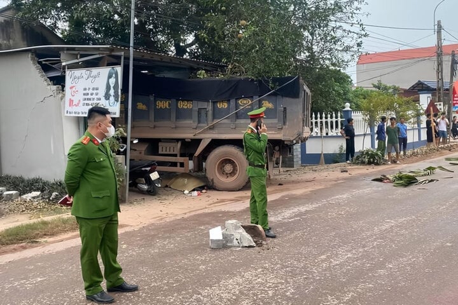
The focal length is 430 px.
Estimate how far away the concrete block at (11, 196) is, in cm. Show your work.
Opposite edges: (2, 196), (19, 195)
Real size ≈ 34.8 cm
Size in pixels = sqrt((19 - 2)^2 + (196 - 195)^2) = 17 px
Distance from the camera = focal length * real size / size in pixels = 430 * 34.8 / 17 = 880.2 cm
